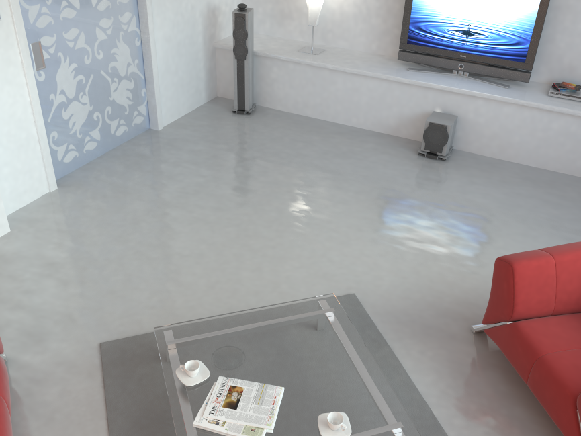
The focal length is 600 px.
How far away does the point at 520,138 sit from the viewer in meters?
5.84

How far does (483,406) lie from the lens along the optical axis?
131 inches

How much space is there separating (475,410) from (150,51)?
446 centimetres

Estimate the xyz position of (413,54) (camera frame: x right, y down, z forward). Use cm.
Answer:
(130, -173, 630)

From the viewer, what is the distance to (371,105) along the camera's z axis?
6396mm

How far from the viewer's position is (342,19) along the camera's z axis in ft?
22.1

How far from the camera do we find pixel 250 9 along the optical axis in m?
6.34

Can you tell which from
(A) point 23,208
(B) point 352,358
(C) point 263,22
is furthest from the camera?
(C) point 263,22

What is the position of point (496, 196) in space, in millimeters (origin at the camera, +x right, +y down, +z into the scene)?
(1858, -194, 5373)

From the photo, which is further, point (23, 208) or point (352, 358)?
point (23, 208)

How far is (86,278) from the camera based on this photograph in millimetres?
4180

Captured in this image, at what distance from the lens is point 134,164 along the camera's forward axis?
18.6ft

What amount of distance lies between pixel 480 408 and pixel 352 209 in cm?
218

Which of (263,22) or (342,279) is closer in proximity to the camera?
(342,279)

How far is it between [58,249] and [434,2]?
4241 millimetres

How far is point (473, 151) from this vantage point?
241 inches

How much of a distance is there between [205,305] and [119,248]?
0.96 metres

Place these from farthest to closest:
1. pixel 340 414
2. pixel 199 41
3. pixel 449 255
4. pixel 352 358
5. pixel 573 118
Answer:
pixel 199 41
pixel 573 118
pixel 449 255
pixel 352 358
pixel 340 414

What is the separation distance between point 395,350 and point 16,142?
3.32m

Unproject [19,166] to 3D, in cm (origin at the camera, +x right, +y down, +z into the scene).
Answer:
(-218, -41, 481)

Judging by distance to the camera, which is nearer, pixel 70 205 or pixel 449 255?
pixel 449 255

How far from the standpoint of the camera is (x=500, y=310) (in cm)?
344

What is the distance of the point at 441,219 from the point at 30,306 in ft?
10.6
